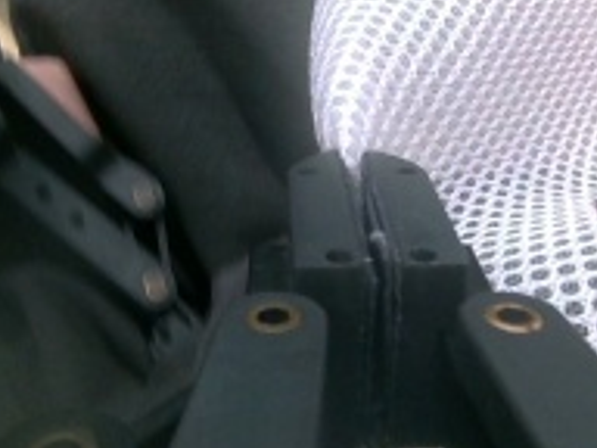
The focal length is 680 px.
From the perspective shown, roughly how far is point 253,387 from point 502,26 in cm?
10.6

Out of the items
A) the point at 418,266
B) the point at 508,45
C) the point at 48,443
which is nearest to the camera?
the point at 48,443

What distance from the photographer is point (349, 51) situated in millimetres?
122

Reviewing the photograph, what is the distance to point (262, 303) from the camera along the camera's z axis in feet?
0.24

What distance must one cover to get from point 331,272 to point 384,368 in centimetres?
1.5

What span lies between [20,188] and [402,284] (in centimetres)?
10.9

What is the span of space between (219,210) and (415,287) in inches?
2.99

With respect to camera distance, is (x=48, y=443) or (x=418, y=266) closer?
(x=48, y=443)

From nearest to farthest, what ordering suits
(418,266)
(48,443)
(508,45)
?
(48,443)
(418,266)
(508,45)

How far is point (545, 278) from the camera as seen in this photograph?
107mm

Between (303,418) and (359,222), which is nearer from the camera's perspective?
(303,418)

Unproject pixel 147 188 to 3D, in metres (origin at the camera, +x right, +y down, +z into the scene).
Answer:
(-0.034, -0.008, 0.152)

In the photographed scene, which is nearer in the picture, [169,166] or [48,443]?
[48,443]

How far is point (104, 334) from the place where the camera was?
6.08 inches

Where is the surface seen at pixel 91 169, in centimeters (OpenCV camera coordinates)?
(-4.7, -1.3, 15.3)

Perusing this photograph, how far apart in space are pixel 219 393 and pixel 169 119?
10.8cm

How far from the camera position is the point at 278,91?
0.15m

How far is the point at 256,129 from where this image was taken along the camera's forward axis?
15.7cm

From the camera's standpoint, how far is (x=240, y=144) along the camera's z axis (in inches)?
6.11

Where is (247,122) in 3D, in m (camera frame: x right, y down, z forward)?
(-0.012, -0.024, 0.159)

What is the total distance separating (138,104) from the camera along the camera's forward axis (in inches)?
6.31

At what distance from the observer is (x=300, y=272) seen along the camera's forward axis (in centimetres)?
7.9
